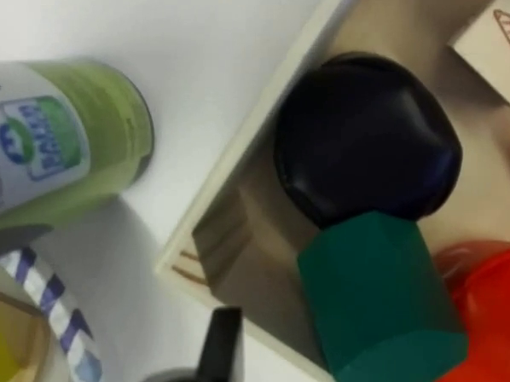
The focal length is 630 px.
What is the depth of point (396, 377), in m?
0.162
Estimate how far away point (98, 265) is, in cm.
23.9
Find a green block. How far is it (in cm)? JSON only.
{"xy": [386, 320], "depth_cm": 15.3}
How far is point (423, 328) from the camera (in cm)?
15.1
